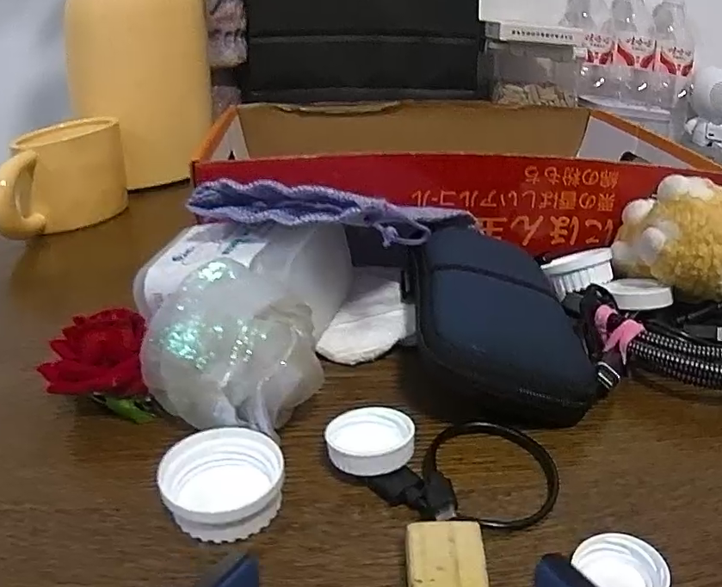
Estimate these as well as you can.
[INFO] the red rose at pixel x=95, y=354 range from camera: 24 cm
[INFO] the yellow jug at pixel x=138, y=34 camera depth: 51 cm
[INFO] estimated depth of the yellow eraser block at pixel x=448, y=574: 16 cm
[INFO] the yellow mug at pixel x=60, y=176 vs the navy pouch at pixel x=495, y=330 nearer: the navy pouch
